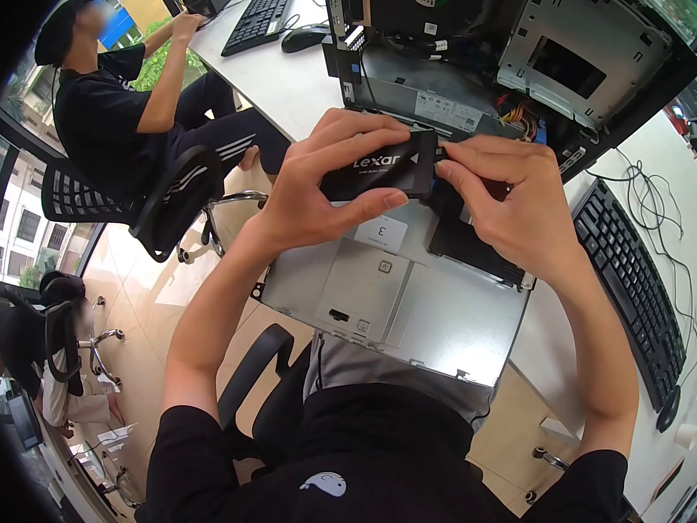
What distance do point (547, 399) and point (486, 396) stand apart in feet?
0.753

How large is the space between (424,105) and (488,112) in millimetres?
76

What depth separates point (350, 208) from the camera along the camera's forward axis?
0.639 feet

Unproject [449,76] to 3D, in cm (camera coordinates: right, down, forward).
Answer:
(11.3, -22.2, 24.5)

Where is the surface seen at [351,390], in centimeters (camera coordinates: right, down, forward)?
(0.0, 23.8, 45.6)

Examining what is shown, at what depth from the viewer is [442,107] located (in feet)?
0.834

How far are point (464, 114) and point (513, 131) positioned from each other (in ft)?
0.195

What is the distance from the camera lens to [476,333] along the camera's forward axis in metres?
0.260

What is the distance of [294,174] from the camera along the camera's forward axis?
0.179m

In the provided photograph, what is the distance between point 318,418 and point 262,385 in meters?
0.269

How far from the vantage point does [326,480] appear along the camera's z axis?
0.675 ft

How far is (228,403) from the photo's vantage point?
0.440 m

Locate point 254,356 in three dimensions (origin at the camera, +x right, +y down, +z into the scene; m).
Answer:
(-0.182, 0.178, 0.463)

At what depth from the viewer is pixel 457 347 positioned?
0.262 m

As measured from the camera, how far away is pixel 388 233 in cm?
28.7

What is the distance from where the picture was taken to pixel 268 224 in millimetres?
211
